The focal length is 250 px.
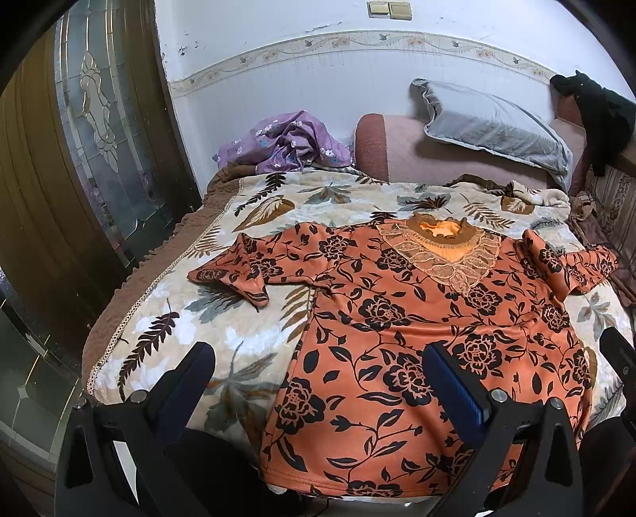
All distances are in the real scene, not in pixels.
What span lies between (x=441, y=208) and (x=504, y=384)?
475mm

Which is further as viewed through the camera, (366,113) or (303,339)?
(366,113)

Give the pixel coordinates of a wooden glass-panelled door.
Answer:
(92,139)

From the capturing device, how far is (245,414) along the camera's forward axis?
0.25 metres

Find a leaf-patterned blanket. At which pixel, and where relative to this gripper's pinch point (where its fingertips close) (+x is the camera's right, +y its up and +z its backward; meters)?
[198, 325], offset (-0.192, -0.050, -0.227)

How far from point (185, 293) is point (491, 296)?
0.56m

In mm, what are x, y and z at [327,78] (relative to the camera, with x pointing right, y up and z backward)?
(43, 790, -753)

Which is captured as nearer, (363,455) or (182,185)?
(363,455)

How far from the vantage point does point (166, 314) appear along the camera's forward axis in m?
0.38

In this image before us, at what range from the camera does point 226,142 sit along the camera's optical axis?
3.348 feet

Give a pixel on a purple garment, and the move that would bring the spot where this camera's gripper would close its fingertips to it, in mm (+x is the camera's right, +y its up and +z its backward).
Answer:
[286, 146], offset (-96, 440, -572)

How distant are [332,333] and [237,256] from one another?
0.822 feet

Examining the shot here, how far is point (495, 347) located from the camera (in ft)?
0.84

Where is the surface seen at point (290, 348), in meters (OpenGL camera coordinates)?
(-0.035, -0.098, -0.308)

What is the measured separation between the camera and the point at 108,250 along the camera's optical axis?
2.175ft

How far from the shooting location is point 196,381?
8.4 cm

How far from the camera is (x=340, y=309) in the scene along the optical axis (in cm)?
35.3

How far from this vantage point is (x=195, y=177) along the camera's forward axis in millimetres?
1090

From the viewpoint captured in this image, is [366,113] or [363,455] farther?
[366,113]

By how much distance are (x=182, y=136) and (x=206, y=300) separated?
1018 millimetres
